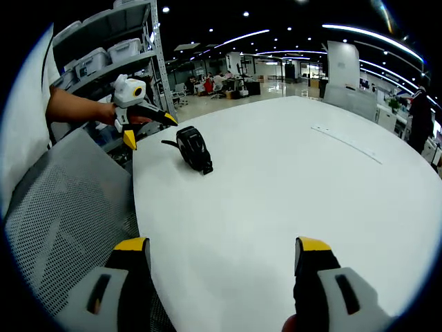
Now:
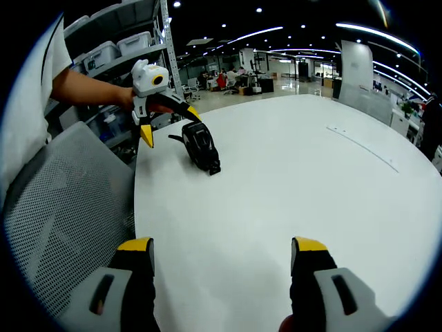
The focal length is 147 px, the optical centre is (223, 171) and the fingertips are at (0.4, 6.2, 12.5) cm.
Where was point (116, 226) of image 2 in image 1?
[118, 227]
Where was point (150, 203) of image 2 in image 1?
[149, 205]
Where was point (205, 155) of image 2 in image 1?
[198, 157]
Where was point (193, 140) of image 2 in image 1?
[187, 143]
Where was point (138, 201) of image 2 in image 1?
[138, 203]
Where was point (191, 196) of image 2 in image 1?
[188, 194]
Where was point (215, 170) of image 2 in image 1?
[208, 169]
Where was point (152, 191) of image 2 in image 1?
[150, 193]
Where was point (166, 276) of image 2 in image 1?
[165, 275]
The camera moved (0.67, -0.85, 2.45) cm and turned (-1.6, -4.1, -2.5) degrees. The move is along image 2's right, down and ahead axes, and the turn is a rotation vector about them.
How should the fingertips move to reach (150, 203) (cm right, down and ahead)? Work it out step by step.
Match in image 1: (149, 205)
Lens distortion: too large to triangulate
Depth by eye ≈ 23.5 cm
Right of the camera ≈ -13.1 cm
Down from the camera ≈ 5.8 cm
Offset = (right, down, depth) - fingertips = (-13.1, 5.8, 23.5) - (0.4, 6.2, 12.5) = (-13.5, -0.4, 11.0) cm
Would closing now pinch that exact spot? no
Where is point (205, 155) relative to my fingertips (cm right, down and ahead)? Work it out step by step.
Match in image 1: (198, 157)
Lens distortion: small
With the camera's turn undone = (198, 157) rotated by (1.6, 4.1, 2.5) degrees = (209, 152)
Parallax in x = 209 - 205 = 4 px, too small to triangulate
Depth by eye ≈ 26.3 cm
Right of the camera = (x - centre x) · depth / focal length = (205 - 223) · 26.3 / 147 = -3.2 cm
Down from the camera = (y - centre y) · depth / focal length = (155 - 171) · 26.3 / 147 = -2.9 cm
Offset = (right, down, depth) - fingertips = (-3.2, -2.9, 26.3) - (0.4, 6.2, 12.5) = (-3.6, -9.1, 13.8) cm
Would closing now pinch that exact spot? no
